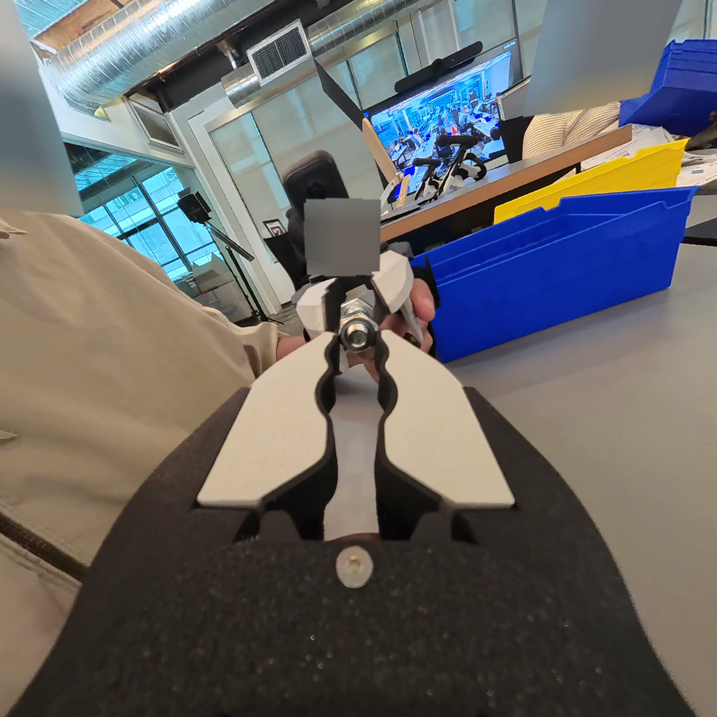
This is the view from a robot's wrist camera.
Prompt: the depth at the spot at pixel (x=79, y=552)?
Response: 0.186 meters

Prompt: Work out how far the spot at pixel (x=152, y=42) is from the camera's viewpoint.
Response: 2.511 meters

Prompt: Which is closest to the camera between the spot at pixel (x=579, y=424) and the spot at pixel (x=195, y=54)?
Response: the spot at pixel (x=579, y=424)

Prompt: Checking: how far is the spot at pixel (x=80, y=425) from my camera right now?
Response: 0.208 meters

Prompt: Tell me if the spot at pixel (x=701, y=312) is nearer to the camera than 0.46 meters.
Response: yes

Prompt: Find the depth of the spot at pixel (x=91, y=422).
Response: 0.215 meters

